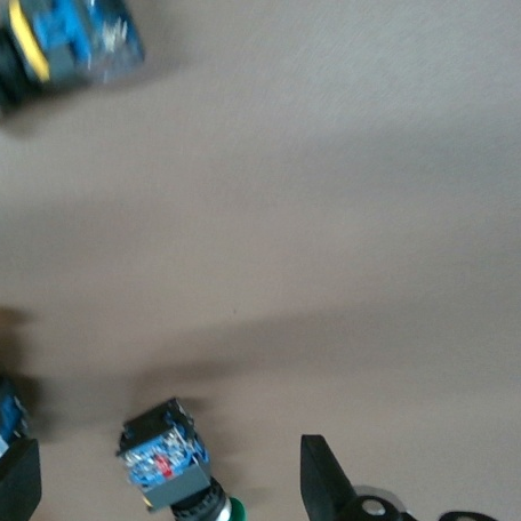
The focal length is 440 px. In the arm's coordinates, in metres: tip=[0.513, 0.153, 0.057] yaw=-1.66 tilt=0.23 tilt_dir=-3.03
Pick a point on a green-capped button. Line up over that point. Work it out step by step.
Green-capped button: pixel (176, 469)
Going straight down, the gripper lands at: (174, 357)
Error right in the picture ≈ -0.002 m
Error up in the picture ≈ -0.046 m
Picture right, in the arm's axes = (cos(yaw), sin(yaw)) = (cos(-1.66), sin(-1.66)) = (-0.089, -0.996)
Picture up, in the arm's axes = (-sin(yaw), cos(yaw)) = (0.996, -0.089)
Move = error right × picture right + error up × picture up = -0.002 × (-0.089, -0.996) + (-0.046) × (0.996, -0.089) = (-0.046, 0.006) m
Target = tip + move = (0.513, 0.153) + (-0.046, 0.006) = (0.467, 0.159) m
Length of the move = √((-0.046)² + 0.006²) = 0.046 m
Already lined up (within 0.02 m)? 0.046 ≥ 0.02, so no
